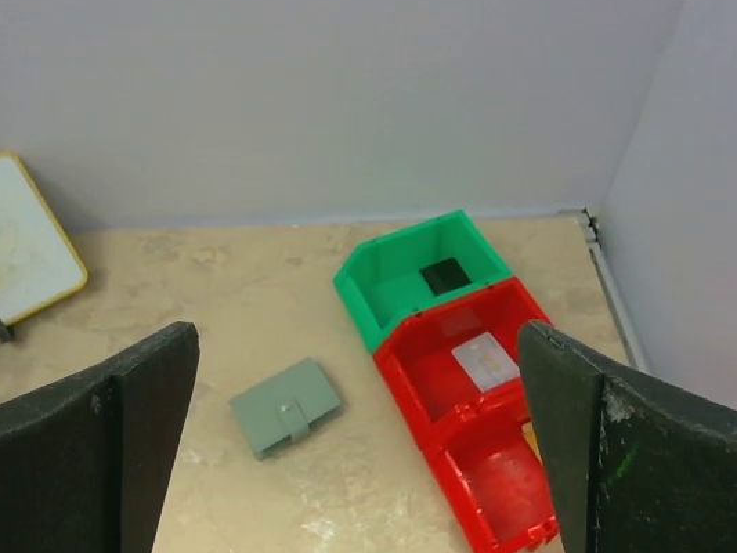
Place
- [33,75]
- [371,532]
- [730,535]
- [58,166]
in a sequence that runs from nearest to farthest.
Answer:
[730,535]
[371,532]
[33,75]
[58,166]

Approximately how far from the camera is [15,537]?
0.235ft

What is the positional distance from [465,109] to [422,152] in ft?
0.263

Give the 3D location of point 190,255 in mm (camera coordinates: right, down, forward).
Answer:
(-251, -30, 760)

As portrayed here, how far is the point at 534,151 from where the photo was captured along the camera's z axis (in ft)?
2.376

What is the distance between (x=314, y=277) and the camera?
2.388ft

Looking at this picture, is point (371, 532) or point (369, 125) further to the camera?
point (369, 125)

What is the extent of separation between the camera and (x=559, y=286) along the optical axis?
2.361 ft

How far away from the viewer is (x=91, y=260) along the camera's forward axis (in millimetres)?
760

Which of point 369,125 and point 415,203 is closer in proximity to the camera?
point 369,125

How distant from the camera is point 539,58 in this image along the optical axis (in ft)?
2.029

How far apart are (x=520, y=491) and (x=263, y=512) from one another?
0.257 m

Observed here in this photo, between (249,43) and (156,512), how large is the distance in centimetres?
57.2

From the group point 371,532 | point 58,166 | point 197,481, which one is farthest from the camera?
point 58,166

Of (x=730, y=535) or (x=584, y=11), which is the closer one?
(x=730, y=535)

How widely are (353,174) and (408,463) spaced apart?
1.259 feet

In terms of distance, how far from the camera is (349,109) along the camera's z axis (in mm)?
664

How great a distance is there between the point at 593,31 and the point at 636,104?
12.9 centimetres

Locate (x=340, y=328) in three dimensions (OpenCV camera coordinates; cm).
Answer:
(-3.5, 6.4, 67.3)

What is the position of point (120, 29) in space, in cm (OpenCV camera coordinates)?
(-26.8, -26.7, 57.7)

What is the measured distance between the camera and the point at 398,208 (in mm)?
794

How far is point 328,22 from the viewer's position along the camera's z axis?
0.578 meters

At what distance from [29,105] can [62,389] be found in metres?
0.697
